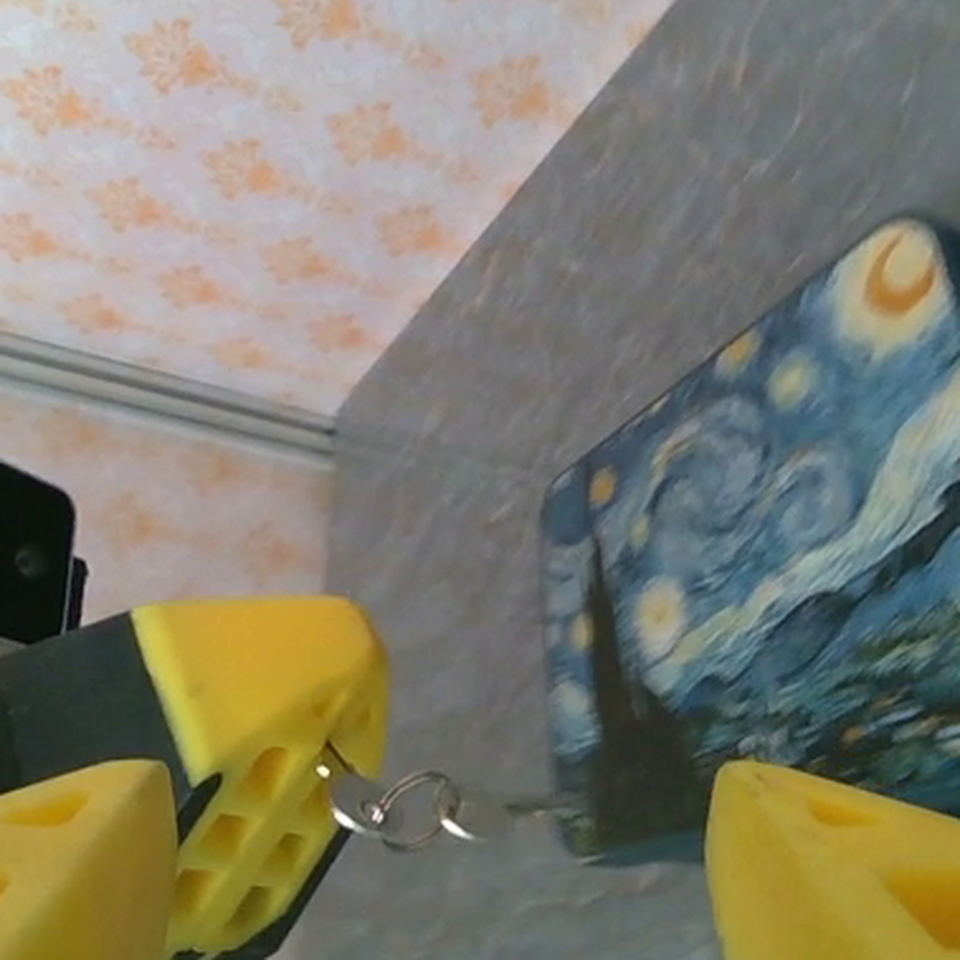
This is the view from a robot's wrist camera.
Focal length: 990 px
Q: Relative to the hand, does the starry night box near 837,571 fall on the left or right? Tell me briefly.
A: The answer is right.
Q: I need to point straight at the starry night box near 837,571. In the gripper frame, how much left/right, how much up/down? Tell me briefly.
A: You'd move 3.6 in right and 2.2 in down.
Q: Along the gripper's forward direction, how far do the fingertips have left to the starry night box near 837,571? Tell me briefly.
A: About 4.8 in.
